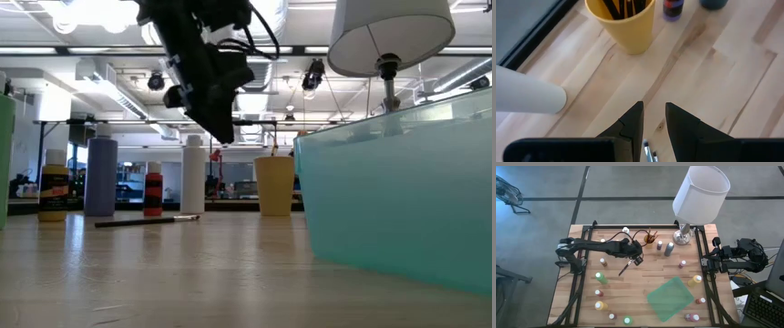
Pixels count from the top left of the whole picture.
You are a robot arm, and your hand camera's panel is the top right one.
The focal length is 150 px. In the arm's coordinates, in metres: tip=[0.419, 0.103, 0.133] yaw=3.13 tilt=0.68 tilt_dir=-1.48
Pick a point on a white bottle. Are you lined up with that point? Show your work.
White bottle: at (527, 94)
Where the gripper would land if lowered vertically: (654, 120)
Gap right in the image ≈ -0.154 m
Gap up in the image ≈ 0.025 m
Image right, in the arm's axes = (cos(yaw), sin(yaw)) = (cos(3.13), sin(3.13)) = (-1.000, 0.012)
Image up, in the arm's axes = (-sin(yaw), cos(yaw)) = (-0.012, -1.000)
Move = gap right × image right + gap up × image up = -0.154 × (-1.000, 0.012) + 0.025 × (-0.012, -1.000) = (0.154, -0.027) m
Target = tip + move = (0.419, 0.103) + (0.154, -0.027) = (0.573, 0.076) m
Distance to move = √(0.154² + (-0.027)²) = 0.156 m
Lined up (within 0.02 m)? 0.156 ≥ 0.02, so no
